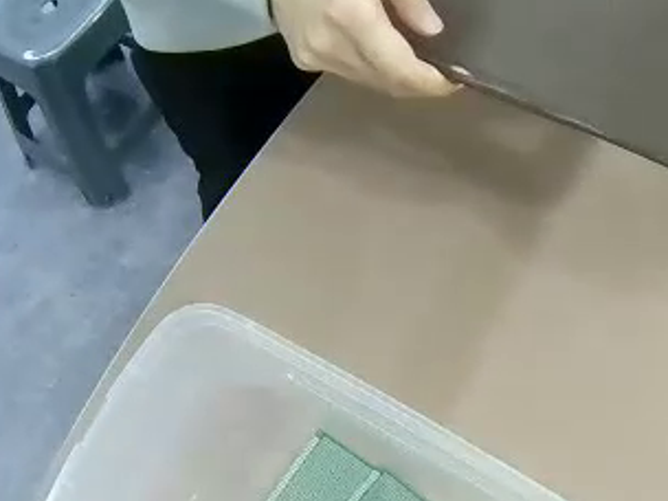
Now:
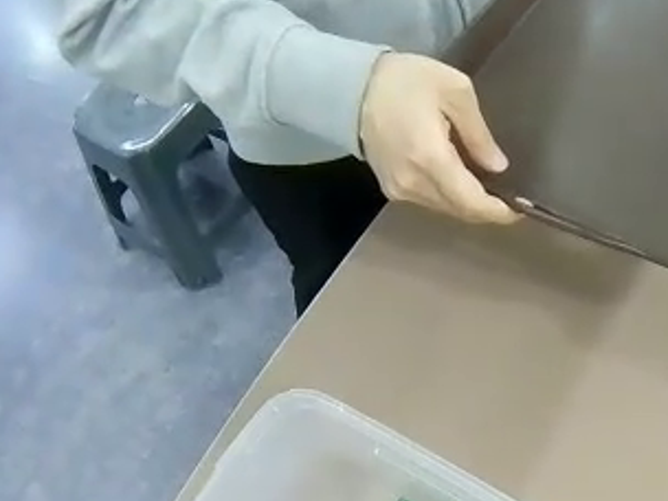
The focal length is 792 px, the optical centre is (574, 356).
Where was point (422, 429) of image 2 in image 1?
[343, 350]
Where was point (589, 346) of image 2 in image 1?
[532, 256]
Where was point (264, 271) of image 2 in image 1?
[174, 186]
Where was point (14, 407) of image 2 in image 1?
out of view
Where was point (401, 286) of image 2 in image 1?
[319, 188]
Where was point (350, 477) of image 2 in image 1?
[261, 406]
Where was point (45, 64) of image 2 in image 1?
out of view
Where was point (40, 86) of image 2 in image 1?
out of view
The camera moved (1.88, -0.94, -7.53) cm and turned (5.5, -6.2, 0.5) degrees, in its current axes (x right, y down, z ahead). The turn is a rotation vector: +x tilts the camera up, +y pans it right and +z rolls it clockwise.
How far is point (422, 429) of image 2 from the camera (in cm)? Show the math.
In image 1: (343, 350)
Lens distortion: too large to triangulate
Depth ~ 63.6 cm
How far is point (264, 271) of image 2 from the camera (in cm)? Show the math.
In image 1: (174, 186)
Lens distortion: too large to triangulate
Depth ~ 167.1 cm
